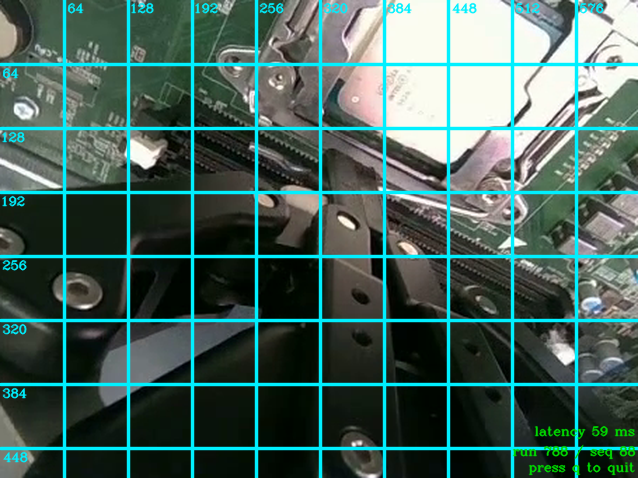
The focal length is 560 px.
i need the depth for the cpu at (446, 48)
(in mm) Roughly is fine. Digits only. 136
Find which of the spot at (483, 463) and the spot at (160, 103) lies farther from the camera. spot at (160, 103)
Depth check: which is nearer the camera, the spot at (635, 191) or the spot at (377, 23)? spot at (377, 23)
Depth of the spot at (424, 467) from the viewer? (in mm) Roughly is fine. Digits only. 76
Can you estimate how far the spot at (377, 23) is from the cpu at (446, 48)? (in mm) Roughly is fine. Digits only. 18
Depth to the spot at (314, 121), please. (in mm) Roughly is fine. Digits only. 154
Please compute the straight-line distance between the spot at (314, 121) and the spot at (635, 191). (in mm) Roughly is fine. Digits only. 93
